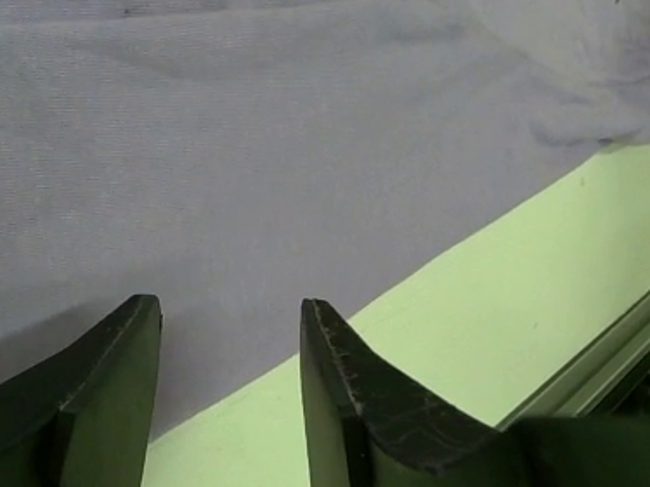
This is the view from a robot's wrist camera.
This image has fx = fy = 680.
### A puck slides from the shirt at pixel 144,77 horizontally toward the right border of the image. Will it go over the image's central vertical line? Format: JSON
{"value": "yes"}

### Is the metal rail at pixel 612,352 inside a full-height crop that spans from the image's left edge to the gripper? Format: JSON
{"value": "no"}

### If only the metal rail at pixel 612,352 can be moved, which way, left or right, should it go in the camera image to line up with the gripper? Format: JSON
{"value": "left"}

